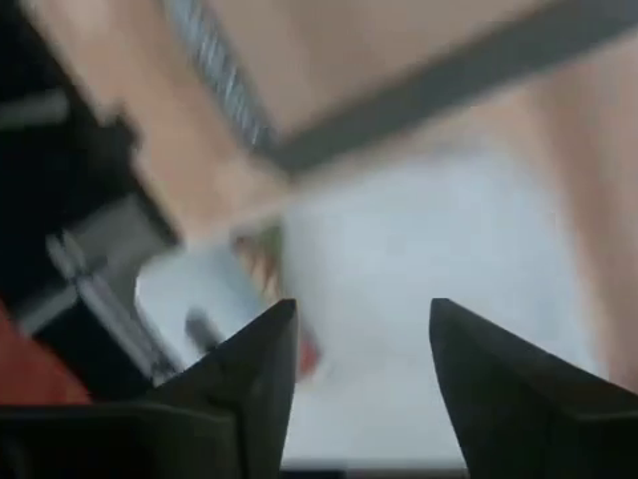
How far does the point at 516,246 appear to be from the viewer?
0.731 ft

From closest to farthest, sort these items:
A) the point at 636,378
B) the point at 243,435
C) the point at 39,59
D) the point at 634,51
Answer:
the point at 243,435 → the point at 634,51 → the point at 636,378 → the point at 39,59

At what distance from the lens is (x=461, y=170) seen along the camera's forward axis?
213 mm

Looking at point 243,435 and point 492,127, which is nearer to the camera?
point 243,435

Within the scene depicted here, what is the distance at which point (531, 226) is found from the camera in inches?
8.46

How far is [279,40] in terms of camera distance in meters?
0.216

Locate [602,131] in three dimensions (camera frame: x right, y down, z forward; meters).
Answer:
(0.123, -0.047, 0.185)

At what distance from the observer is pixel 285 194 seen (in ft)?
0.849

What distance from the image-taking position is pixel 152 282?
22.3 cm

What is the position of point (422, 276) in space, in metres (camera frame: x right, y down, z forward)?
(0.060, 0.021, 0.252)

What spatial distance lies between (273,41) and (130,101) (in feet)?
0.349

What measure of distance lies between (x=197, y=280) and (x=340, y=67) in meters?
0.135

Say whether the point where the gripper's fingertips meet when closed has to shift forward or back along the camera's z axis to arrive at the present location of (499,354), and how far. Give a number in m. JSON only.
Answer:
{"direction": "back", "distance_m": 0.035}

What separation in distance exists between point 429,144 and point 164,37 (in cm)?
15.6

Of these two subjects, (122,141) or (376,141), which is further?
(122,141)

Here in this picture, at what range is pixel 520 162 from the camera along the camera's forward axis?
0.203 m

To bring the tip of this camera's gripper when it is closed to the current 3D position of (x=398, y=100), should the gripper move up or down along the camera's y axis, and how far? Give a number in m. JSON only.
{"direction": "up", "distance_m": 0.087}

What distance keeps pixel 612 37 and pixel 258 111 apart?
165mm

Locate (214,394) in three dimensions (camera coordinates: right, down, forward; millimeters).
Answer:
(-15, 22, 61)

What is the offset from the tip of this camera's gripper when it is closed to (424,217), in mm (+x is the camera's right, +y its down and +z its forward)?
(46, -31, 124)

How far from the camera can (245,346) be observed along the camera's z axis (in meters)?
0.078

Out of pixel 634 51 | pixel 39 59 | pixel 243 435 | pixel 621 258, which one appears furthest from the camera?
pixel 39 59

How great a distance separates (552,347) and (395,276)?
9.8 cm

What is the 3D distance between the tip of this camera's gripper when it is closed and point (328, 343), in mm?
196

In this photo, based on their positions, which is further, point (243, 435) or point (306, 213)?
point (306, 213)

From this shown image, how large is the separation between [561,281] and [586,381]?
18.2 centimetres

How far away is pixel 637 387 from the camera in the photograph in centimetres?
24.0
